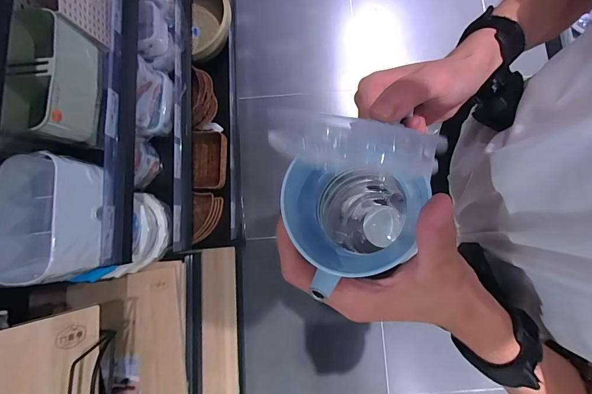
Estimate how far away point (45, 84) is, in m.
0.549
